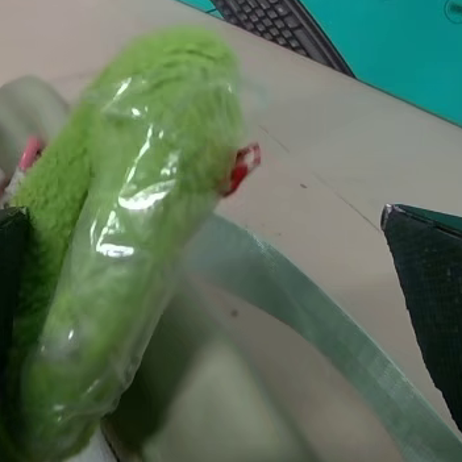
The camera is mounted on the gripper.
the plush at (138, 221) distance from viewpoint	3.2 in.
